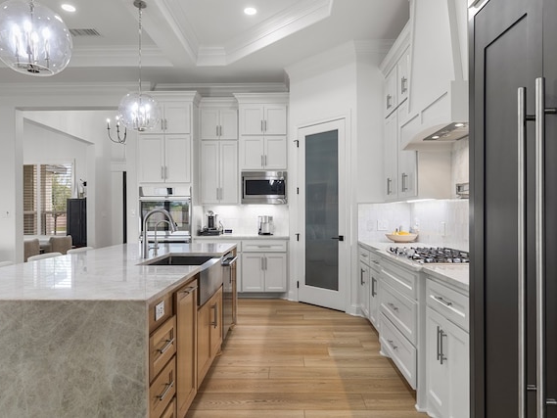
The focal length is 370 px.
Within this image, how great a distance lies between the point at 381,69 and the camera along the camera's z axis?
14.4 ft

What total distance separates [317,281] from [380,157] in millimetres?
1803

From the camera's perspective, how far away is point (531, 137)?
0.91 metres

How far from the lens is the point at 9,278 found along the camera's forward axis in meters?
1.95

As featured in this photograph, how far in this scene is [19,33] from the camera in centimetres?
217

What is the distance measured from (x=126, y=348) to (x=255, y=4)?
12.5ft

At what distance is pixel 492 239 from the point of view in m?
1.12

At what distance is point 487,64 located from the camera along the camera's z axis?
45.6 inches

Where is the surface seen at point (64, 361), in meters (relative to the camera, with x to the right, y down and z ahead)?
(-0.89, 0.63, 1.52)

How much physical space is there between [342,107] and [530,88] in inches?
150

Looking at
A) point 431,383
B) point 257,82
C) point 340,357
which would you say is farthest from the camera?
point 257,82

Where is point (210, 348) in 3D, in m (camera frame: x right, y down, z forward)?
(-0.51, 1.06, 2.79)

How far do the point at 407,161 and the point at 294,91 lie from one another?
7.58 ft

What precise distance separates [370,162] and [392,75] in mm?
1006

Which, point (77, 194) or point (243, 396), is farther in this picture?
point (77, 194)

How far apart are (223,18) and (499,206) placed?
4.13 meters

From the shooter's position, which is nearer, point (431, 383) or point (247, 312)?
point (431, 383)

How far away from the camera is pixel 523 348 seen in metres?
0.88

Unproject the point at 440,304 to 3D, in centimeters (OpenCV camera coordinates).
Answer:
(91, 53, 203)

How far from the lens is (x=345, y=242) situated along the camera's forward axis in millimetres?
4560

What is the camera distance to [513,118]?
1.01 meters

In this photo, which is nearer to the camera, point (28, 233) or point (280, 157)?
point (280, 157)

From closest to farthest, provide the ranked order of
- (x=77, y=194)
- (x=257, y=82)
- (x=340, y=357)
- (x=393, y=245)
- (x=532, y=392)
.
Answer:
1. (x=532, y=392)
2. (x=340, y=357)
3. (x=393, y=245)
4. (x=257, y=82)
5. (x=77, y=194)
